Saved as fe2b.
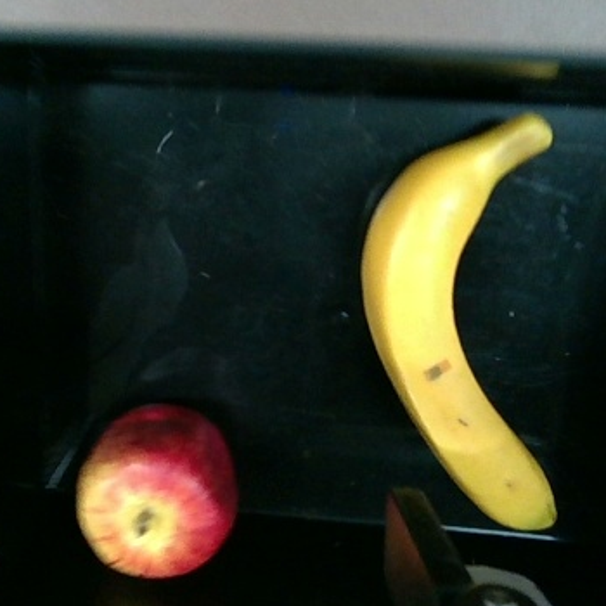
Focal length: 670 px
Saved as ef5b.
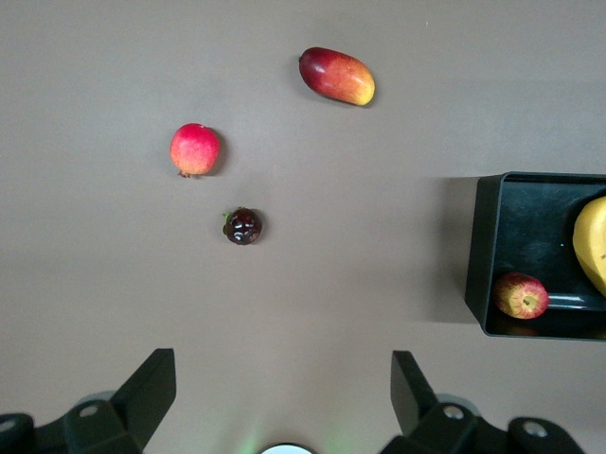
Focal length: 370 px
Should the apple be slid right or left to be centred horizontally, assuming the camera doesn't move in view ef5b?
left
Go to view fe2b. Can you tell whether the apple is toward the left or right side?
left
